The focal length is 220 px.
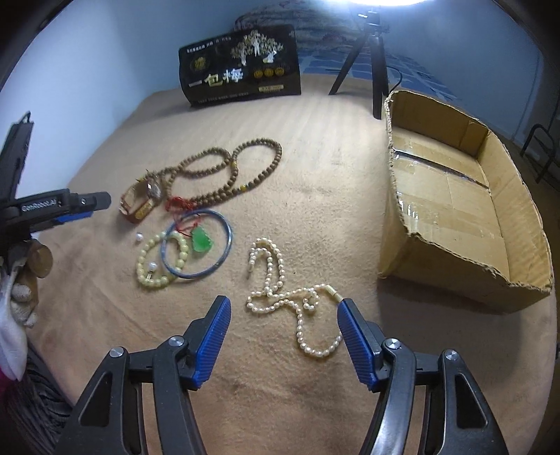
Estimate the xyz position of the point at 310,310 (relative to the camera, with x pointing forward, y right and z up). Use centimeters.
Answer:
(14.7, 2.1, -4.8)

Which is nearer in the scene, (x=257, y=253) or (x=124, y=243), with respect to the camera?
(x=257, y=253)

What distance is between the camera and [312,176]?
216 millimetres

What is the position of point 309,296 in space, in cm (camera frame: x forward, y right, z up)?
(15.4, 2.0, -3.9)

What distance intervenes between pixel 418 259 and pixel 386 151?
0.187 meters

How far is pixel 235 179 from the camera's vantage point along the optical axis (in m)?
0.225

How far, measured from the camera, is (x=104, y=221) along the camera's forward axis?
0.227 m

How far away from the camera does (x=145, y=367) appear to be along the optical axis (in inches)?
2.36

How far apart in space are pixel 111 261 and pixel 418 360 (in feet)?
0.930

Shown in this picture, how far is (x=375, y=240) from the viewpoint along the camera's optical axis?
0.561 ft

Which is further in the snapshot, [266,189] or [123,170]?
[123,170]

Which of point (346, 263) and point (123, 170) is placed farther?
point (123, 170)

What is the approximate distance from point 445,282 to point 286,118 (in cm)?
30.2

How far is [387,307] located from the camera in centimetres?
14.3

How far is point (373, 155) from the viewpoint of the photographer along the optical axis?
0.748 ft

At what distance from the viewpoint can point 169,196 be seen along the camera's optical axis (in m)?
0.222

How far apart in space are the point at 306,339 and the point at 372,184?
16.2 cm

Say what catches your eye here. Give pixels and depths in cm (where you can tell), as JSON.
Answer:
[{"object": "cardboard box", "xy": [455, 291], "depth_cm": 11.5}, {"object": "pearl necklace", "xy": [287, 293]}]
